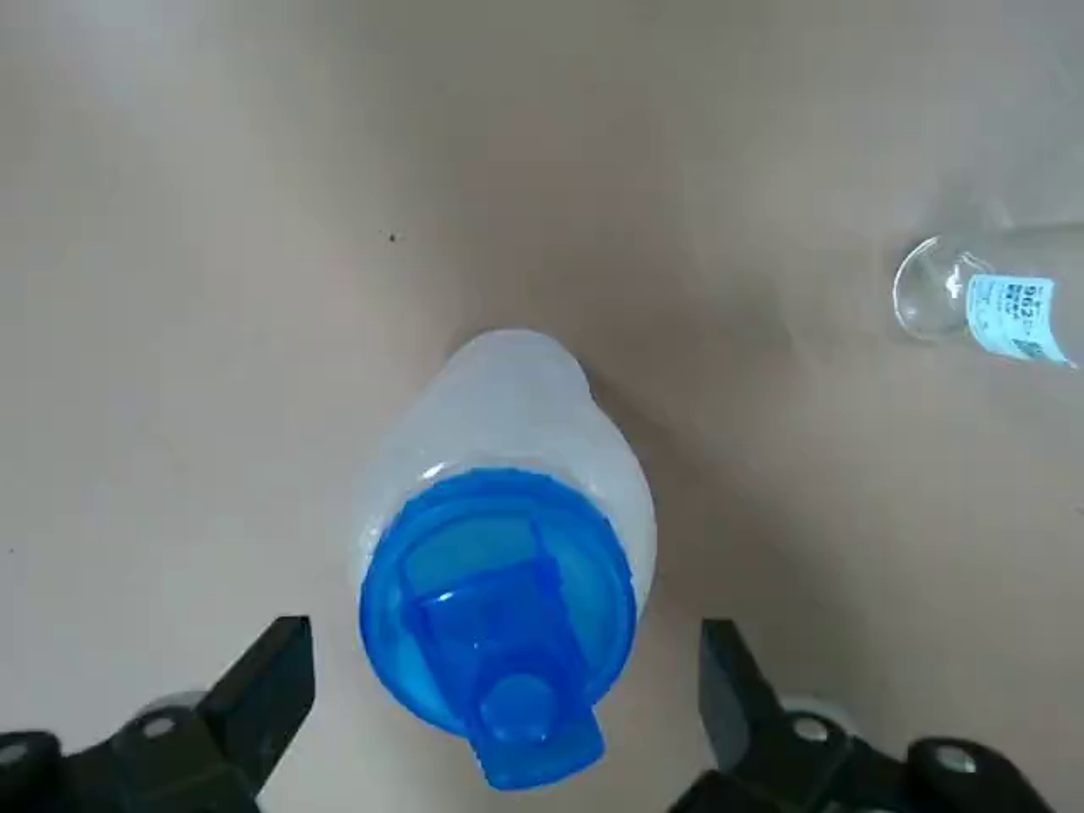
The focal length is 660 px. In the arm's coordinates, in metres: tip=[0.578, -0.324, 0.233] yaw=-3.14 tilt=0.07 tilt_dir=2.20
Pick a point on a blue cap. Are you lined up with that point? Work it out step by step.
Blue cap: pixel (495, 615)
Spot straight below the gripper: (510, 628)
Gap right in the picture: about -0.003 m
Gap up in the picture: about 0.013 m
Picture right, in the arm's axes = (cos(yaw), sin(yaw)) = (cos(-3.14), sin(-3.14)) = (-1.000, -0.002)
Picture up, in the arm's axes = (-sin(yaw), cos(yaw)) = (0.002, -1.000)
Move = gap right * picture right + gap up * picture up = -0.003 * (-1.000, -0.002) + 0.013 * (0.002, -1.000) = (0.003, -0.013) m
Target = tip + move = (0.578, -0.324) + (0.003, -0.013) = (0.581, -0.337) m
Length of the move = sqrt(0.003^2 + (-0.013)^2) = 0.013 m
Lined up (within 0.02 m)? 0.013 < 0.02, so yes
